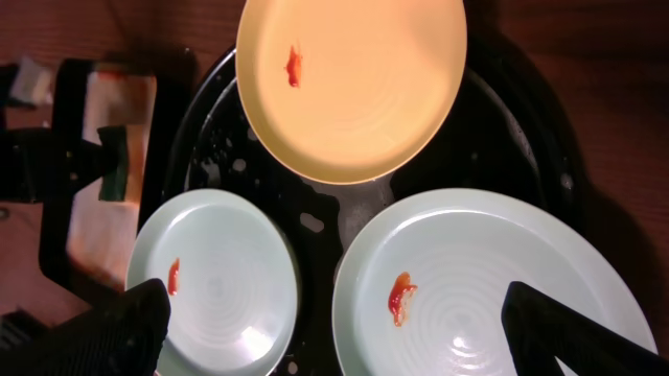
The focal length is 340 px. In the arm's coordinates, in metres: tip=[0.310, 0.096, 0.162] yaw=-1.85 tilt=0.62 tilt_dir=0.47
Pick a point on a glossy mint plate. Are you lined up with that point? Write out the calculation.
Glossy mint plate: pixel (473, 240)
Going straight down, the gripper lands at: (431, 239)
Offset right in the picture: about 0.028 m
Offset up in the picture: about 0.002 m
Picture right, in the arm's axes = (cos(yaw), sin(yaw)) = (cos(-1.85), sin(-1.85)) = (-0.276, -0.961)
Picture up, in the arm's axes = (-sin(yaw), cos(yaw)) = (0.961, -0.276)
Move = offset right * picture right + offset up * picture up = 0.028 * (-0.276, -0.961) + 0.002 * (0.961, -0.276) = (-0.006, -0.027) m
Target = tip + move = (0.310, 0.096) + (-0.006, -0.027) = (0.304, 0.069) m
Length of the move = sqrt((-0.006)^2 + (-0.027)^2) = 0.028 m
Lined up (within 0.02 m)? 0.028 >= 0.02, so no
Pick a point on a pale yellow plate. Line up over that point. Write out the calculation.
Pale yellow plate: pixel (342, 126)
Going straight down, the gripper lands at: (431, 239)
Offset right in the picture: about -0.068 m
Offset up in the picture: about 0.084 m
Picture right, in the arm's axes = (cos(yaw), sin(yaw)) = (cos(-1.85), sin(-1.85)) = (-0.276, -0.961)
Picture up, in the arm's axes = (-sin(yaw), cos(yaw)) = (0.961, -0.276)
Move = offset right * picture right + offset up * picture up = -0.068 * (-0.276, -0.961) + 0.084 * (0.961, -0.276) = (0.099, 0.042) m
Target = tip + move = (0.310, 0.096) + (0.099, 0.042) = (0.409, 0.138) m
Length of the move = sqrt(0.099^2 + 0.042^2) = 0.108 m
Lined up to begin with (within 0.02 m)? 0.108 >= 0.02, so no
